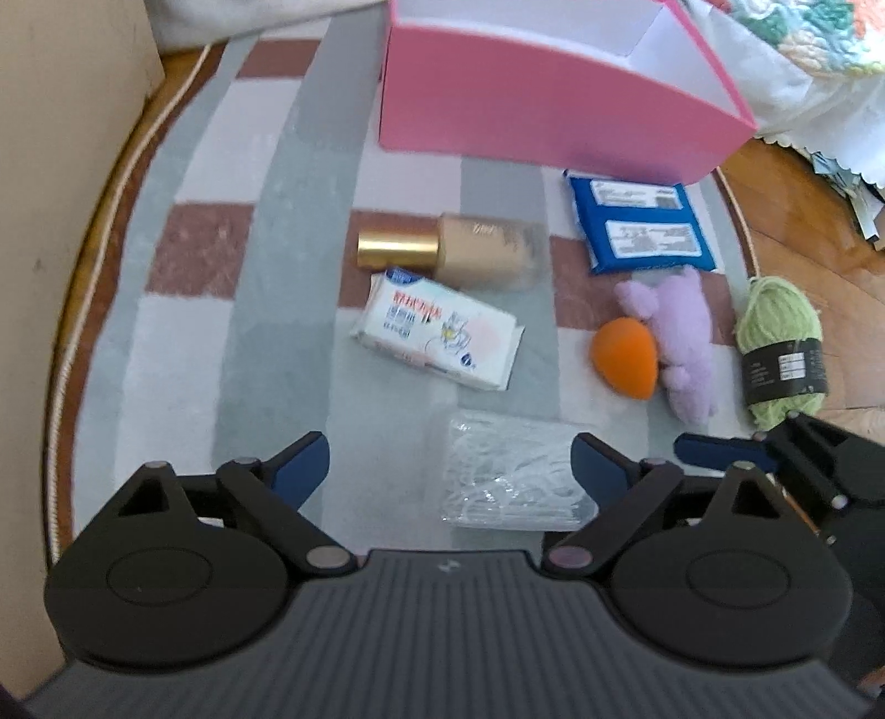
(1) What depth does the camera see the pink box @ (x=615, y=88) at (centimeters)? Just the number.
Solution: 20.0
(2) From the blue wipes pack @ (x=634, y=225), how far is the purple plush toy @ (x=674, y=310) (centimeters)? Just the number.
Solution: 8.2
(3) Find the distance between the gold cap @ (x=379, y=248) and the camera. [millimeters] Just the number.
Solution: 210
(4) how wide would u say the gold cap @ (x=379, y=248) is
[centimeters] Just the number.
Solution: 1.9
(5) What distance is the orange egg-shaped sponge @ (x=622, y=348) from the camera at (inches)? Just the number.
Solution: 8.5
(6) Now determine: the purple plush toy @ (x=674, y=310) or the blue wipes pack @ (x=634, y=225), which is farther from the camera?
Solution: blue wipes pack
